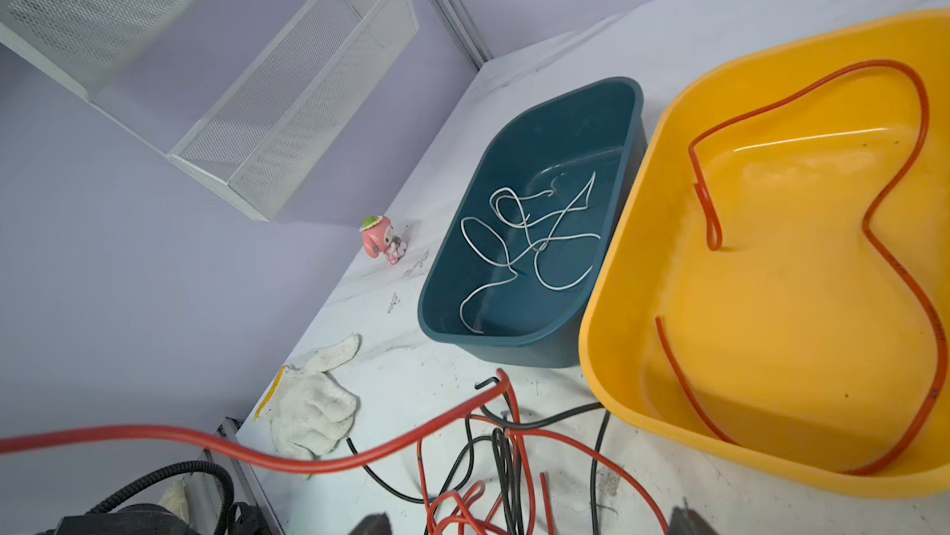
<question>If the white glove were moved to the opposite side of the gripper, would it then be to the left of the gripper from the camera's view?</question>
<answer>No.</answer>
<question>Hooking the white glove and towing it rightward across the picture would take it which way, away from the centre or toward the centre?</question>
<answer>Toward the centre.</answer>
